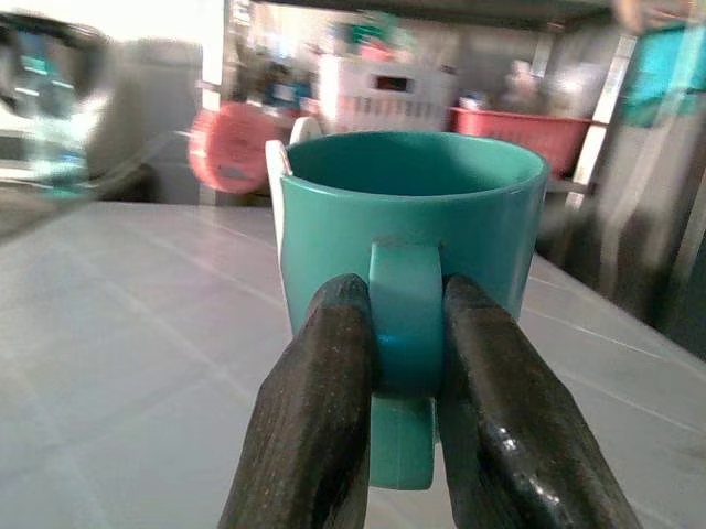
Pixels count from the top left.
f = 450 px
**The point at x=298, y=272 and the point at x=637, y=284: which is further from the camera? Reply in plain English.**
The point at x=637, y=284 is more distant.

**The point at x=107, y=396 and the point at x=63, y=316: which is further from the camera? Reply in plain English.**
The point at x=63, y=316 is more distant.

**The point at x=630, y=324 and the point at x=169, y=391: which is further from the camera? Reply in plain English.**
The point at x=630, y=324 is more distant.

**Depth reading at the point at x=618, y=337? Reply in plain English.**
About 453 mm from the camera.

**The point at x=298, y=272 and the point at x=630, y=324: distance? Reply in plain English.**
The distance is about 495 mm.

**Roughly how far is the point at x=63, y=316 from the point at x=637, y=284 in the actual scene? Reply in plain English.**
approx 893 mm

